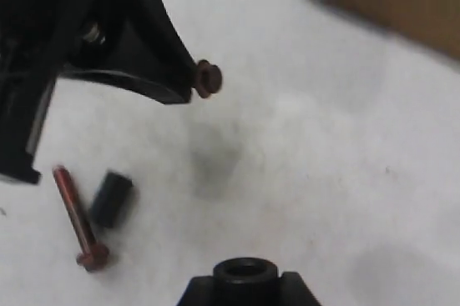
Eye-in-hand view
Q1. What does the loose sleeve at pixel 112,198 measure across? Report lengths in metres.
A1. 0.018 m

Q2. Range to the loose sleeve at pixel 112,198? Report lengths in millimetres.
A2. 232 mm

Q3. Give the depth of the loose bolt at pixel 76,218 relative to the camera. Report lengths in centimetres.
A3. 23.1 cm

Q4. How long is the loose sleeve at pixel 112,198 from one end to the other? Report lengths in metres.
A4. 0.034 m

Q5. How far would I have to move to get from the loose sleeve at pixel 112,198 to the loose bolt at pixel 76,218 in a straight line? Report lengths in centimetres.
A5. 2.3 cm

